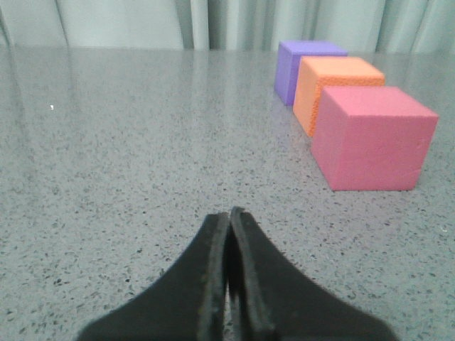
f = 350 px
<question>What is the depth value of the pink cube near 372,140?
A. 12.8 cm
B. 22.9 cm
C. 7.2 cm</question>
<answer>B</answer>
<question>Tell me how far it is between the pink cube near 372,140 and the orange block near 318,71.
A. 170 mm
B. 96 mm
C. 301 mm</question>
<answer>B</answer>
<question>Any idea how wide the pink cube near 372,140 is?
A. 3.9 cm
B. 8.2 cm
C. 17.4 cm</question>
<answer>B</answer>
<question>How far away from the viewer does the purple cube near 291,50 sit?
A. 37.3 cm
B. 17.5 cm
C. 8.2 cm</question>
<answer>A</answer>
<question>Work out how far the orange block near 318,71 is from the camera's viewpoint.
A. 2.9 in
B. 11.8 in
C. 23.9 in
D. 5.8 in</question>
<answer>B</answer>
